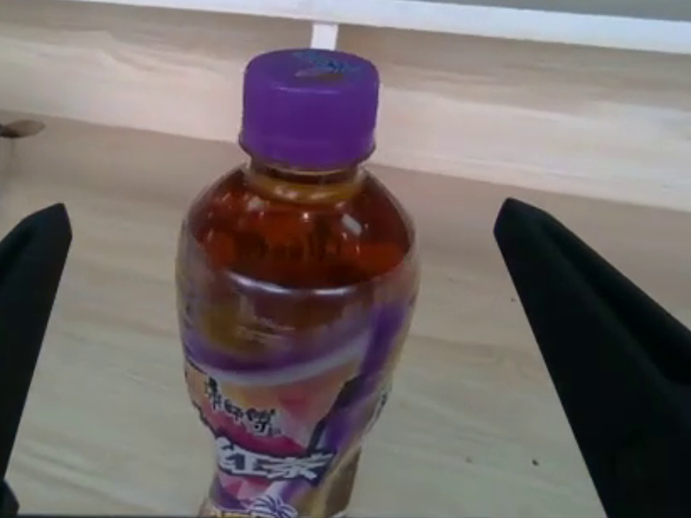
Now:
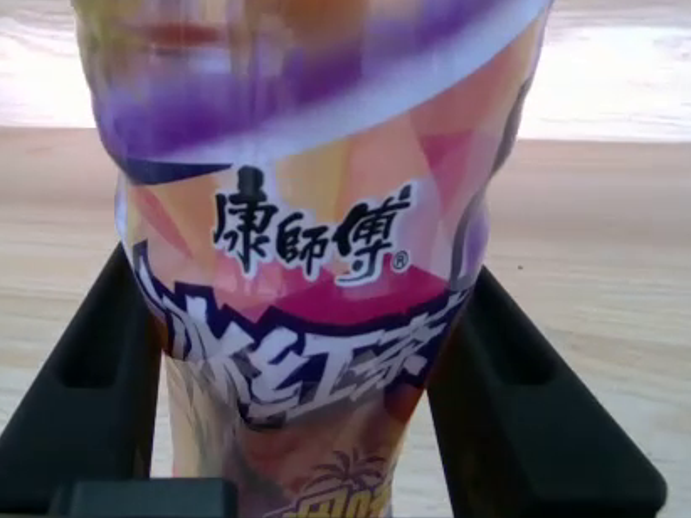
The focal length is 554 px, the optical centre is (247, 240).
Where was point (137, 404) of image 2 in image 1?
on the gripper
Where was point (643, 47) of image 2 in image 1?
[651, 124]
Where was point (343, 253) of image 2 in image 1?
moved
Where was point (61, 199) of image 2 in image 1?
[134, 192]
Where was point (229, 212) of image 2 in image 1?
moved
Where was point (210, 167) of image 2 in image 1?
moved
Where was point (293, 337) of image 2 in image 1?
moved
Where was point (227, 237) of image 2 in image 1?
moved
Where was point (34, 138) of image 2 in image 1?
[112, 136]
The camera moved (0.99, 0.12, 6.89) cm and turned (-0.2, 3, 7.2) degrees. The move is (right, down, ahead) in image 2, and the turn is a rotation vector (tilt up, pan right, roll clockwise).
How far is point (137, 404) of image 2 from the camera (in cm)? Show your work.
Same point in image 1: it moves with the camera, so can't triangulate
Estimated depth ≈ 8.1 cm
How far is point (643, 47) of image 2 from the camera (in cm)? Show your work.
Same point in image 1: (651, 124)
Lens distortion: small
Corrected for the turn = (651, 124) rotated by (0.2, -3, -7.2) degrees = (592, 80)
Parallax in x = 592 - 643 = -51 px
Pixels from centre = 592 - 247 = 345 px
Depth = (focal length * move right - pixels from centre * move ahead) / parallax = (554 * 0.99 - 345 * 6.89) / (-51) = (548.46 - 2377.05) / (-51) = -1828.59 / (-51) = 35.9 cm
